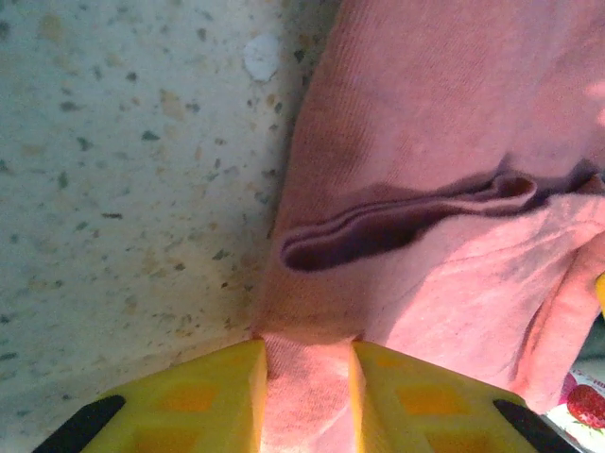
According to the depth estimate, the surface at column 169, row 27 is 0.054 m from the camera.
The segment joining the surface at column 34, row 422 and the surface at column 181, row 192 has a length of 0.054 m.
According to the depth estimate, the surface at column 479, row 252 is 0.114 m from the camera.
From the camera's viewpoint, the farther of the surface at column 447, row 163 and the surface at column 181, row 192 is the surface at column 447, row 163.
